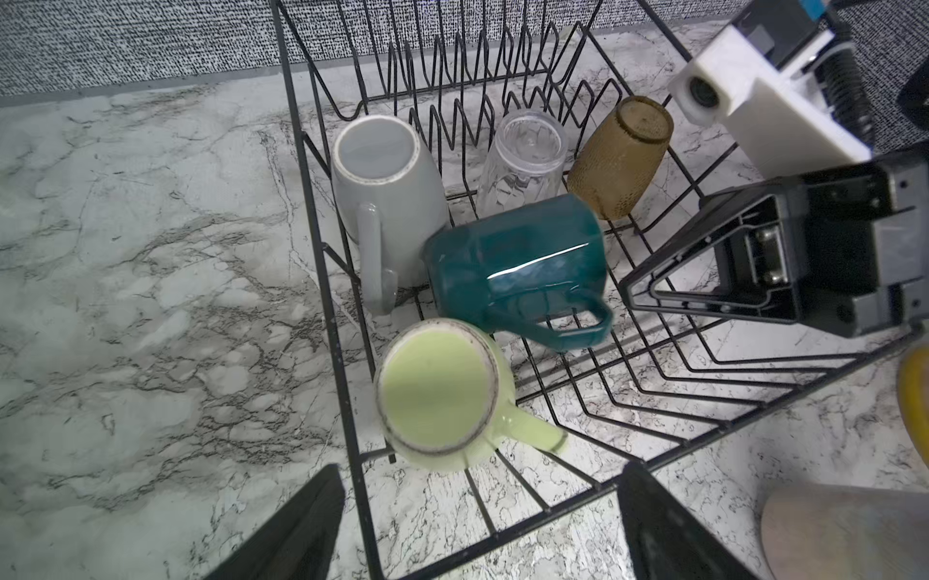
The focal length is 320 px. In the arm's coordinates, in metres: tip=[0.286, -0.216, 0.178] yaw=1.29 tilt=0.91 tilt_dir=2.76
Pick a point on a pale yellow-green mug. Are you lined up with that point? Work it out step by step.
Pale yellow-green mug: at (450, 413)
Spot straight below the gripper: (464, 473)
Offset right in the image ≈ -0.006 m
Offset up in the image ≈ 0.020 m
Image right, in the arm's axes = (cos(yaw), sin(yaw)) = (cos(1.29), sin(1.29)) = (0.277, 0.961)
Image up, in the arm's axes = (-sin(yaw), cos(yaw)) = (-0.961, 0.277)
Move = offset right × image right + offset up × image up = -0.006 × (0.277, 0.961) + 0.020 × (-0.961, 0.277) = (-0.021, 0.000) m
Target = tip + move = (0.286, -0.216) + (-0.021, 0.000) = (0.265, -0.216) m
Length of the move = √((-0.021)² + 0.000²) = 0.021 m
Lined up (within 0.02 m)? 0.021 ≥ 0.02, so no
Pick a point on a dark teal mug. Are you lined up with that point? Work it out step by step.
Dark teal mug: at (517, 267)
Spot straight below the gripper: (464, 473)
Offset right in the image ≈ 0.031 m
Offset up in the image ≈ 0.097 m
Image right, in the arm's axes = (cos(yaw), sin(yaw)) = (cos(1.29), sin(1.29)) = (0.277, 0.961)
Image up, in the arm's axes = (-sin(yaw), cos(yaw)) = (-0.961, 0.277)
Move = offset right × image right + offset up × image up = 0.031 × (0.277, 0.961) + 0.097 × (-0.961, 0.277) = (-0.085, 0.057) m
Target = tip + move = (0.286, -0.216) + (-0.085, 0.057) = (0.201, -0.159) m
Length of the move = √((-0.085)² + 0.057²) = 0.102 m
Lined up (within 0.02 m)? 0.102 ≥ 0.02, so no
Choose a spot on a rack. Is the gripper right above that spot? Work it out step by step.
Rack: at (685, 393)
Spot straight below the gripper: (464, 473)
Offset right in the image ≈ 0.206 m
Offset up in the image ≈ 0.051 m
Image right, in the arm's axes = (cos(yaw), sin(yaw)) = (cos(1.29), sin(1.29)) = (0.277, 0.961)
Image up, in the arm's axes = (-sin(yaw), cos(yaw)) = (-0.961, 0.277)
Move = offset right × image right + offset up × image up = 0.206 × (0.277, 0.961) + 0.051 × (-0.961, 0.277) = (0.008, 0.212) m
Target = tip + move = (0.286, -0.216) + (0.008, 0.212) = (0.294, -0.004) m
Length of the move = √(0.008² + 0.212²) = 0.212 m
Lined up (within 0.02 m)? 0.212 ≥ 0.02, so no
